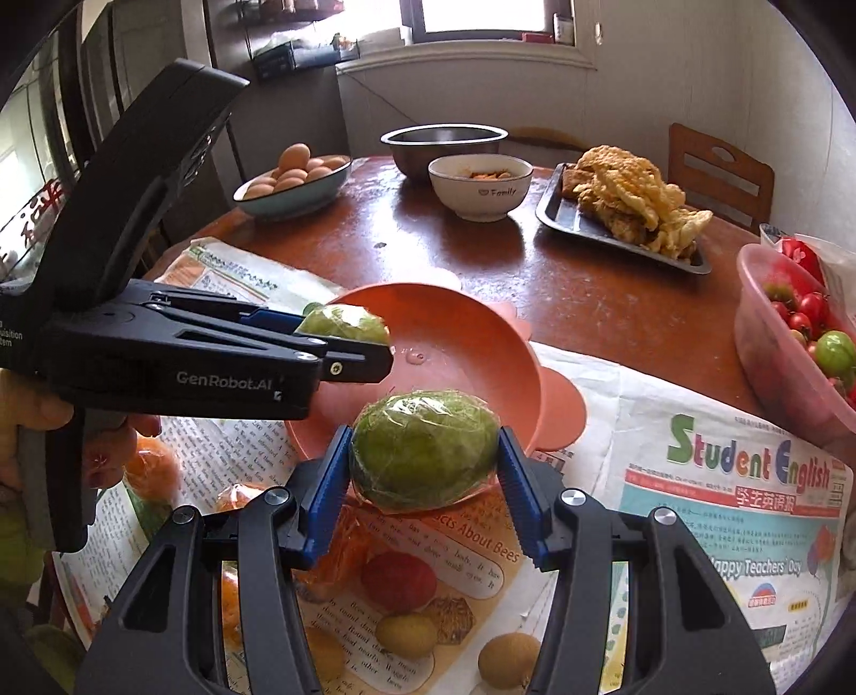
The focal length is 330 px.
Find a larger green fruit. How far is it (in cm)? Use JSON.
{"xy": [420, 447], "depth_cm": 9.7}
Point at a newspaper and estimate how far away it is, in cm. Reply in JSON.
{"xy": [643, 421], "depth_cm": 15.8}
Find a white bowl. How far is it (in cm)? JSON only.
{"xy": [474, 199], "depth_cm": 29.8}
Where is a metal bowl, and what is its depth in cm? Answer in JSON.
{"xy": [417, 146], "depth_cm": 36.3}
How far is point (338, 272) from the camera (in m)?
0.29
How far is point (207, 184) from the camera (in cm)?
64.9
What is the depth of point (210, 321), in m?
0.09
